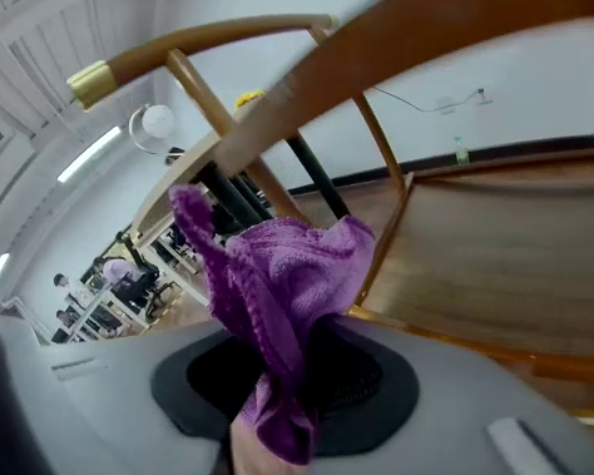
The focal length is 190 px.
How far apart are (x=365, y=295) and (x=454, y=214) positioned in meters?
0.180

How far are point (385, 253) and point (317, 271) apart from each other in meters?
0.204

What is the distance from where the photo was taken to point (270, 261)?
88 millimetres

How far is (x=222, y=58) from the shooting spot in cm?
111.8

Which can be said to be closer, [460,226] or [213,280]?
[213,280]

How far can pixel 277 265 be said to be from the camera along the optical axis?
86mm

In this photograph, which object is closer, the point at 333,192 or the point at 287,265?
the point at 287,265

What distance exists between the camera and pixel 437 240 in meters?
0.225

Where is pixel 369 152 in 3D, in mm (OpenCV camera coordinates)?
(515, -596, 1209)

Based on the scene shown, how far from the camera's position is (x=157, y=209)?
462 millimetres

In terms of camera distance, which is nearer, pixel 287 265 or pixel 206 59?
pixel 287 265

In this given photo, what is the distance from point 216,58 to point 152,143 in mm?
3027

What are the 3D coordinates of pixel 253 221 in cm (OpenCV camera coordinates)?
(-15.4, -5.7, 65.6)

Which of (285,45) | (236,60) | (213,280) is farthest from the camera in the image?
(236,60)

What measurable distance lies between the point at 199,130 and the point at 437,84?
2606 millimetres

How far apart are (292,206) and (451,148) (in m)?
1.178

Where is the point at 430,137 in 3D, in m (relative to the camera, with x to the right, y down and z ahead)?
(0.755, -0.546, 0.846)

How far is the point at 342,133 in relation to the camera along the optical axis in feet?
3.988

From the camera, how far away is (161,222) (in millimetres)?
1230

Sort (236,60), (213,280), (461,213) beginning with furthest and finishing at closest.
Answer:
(236,60), (461,213), (213,280)

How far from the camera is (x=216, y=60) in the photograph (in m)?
1.163

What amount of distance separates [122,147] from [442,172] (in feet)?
16.208

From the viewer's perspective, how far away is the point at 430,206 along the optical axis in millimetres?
269
